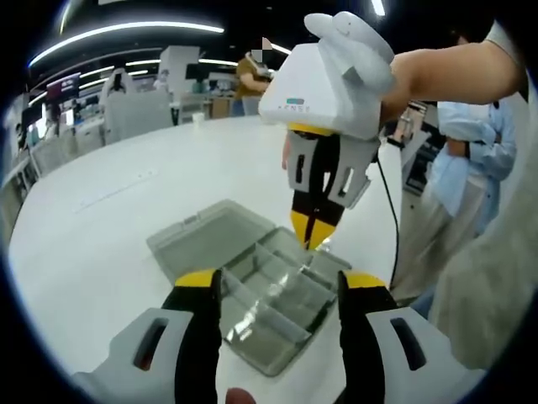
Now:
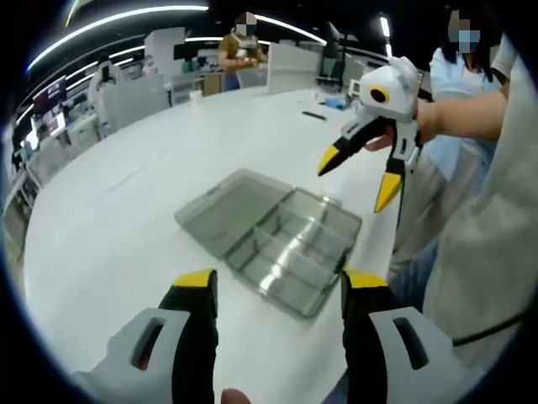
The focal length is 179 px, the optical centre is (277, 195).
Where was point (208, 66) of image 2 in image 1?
[219, 90]
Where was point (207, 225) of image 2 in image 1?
[178, 256]
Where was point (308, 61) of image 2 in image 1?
hidden
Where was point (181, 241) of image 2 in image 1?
[153, 267]
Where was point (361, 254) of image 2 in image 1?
hidden
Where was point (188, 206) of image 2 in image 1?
[163, 233]
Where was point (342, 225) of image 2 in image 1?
[327, 273]
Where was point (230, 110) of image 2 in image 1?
[230, 137]
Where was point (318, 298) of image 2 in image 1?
[290, 351]
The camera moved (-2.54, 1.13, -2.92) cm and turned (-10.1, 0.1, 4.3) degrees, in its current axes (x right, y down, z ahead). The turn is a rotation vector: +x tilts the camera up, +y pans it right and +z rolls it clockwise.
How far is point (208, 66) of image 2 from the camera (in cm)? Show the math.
Same point in image 1: (219, 90)
Lens distortion: too large to triangulate
Depth by eye ≈ 324.3 cm
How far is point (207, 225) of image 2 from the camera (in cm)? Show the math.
Same point in image 1: (178, 256)
Lens distortion: too large to triangulate
Depth by eye ≈ 24.7 cm
